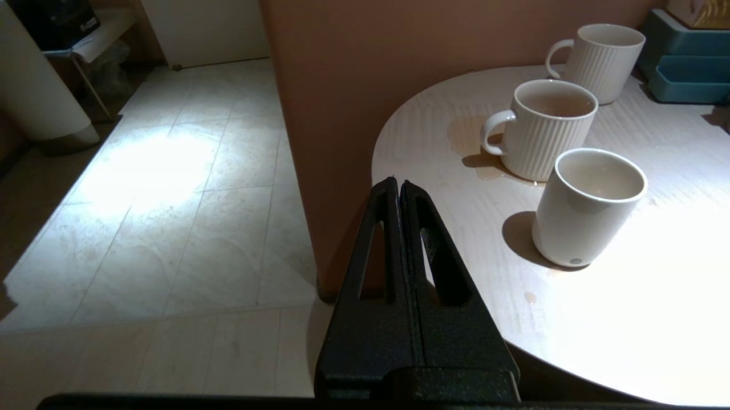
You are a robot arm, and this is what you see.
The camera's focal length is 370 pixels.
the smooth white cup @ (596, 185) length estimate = 0.12 m.
